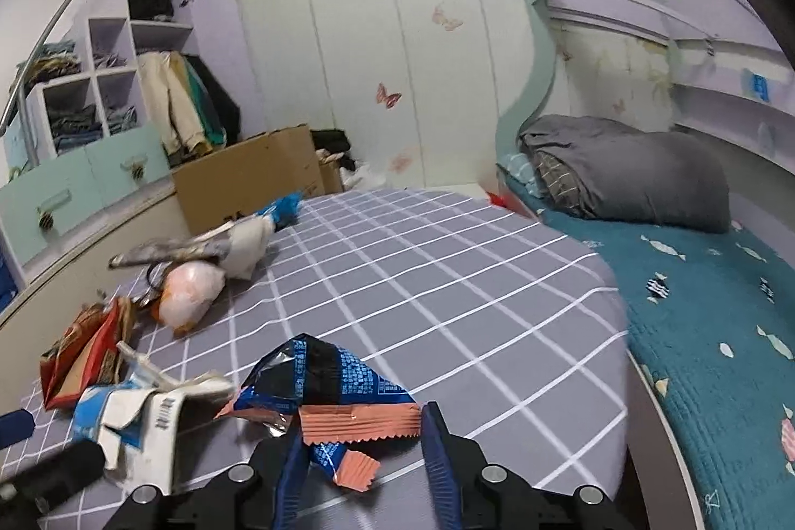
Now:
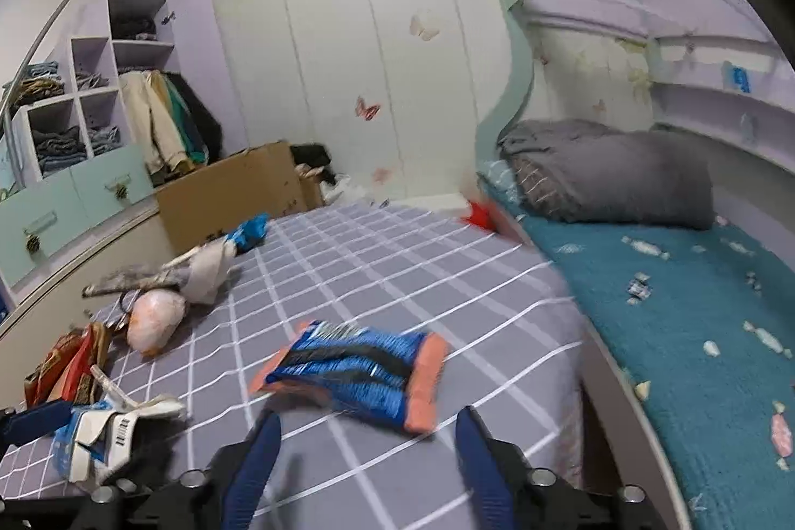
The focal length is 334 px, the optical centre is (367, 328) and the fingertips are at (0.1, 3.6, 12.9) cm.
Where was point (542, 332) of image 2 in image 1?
[600, 318]
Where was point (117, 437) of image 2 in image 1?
[158, 420]
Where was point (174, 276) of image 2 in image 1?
[214, 247]
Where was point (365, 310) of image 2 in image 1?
[424, 289]
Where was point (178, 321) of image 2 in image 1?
[215, 296]
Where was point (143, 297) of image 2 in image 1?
[179, 268]
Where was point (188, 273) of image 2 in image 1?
[229, 245]
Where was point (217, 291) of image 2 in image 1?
[255, 267]
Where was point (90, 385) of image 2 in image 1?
[115, 363]
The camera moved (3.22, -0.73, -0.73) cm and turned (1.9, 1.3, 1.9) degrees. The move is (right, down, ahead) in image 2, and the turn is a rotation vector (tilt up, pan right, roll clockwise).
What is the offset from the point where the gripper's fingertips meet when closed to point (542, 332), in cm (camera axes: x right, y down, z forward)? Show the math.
Same point in image 1: (600, 318)
Lens distortion: too large to triangulate
Estimated depth ~ 16.3 cm
Right of the camera ~ 9.5 cm
Down from the camera ~ 0.2 cm
From the fingertips = (right, down, depth) - fingertips = (9.5, 0.2, 16.3) - (0.1, 3.6, 12.9) = (9.4, -3.4, 3.4) cm
Between the fingers? no
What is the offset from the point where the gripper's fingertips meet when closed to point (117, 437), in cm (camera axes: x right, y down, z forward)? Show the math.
Same point in image 1: (158, 420)
Lens distortion: too large to triangulate
Estimated depth ~ 12.3 cm
Right of the camera ~ -12.2 cm
Down from the camera ~ 5.4 cm
From the fingertips = (right, down, depth) - fingertips = (-12.2, 5.4, 12.3) - (0.1, 3.6, 12.9) = (-12.3, 1.8, -0.6) cm
Between the fingers? no
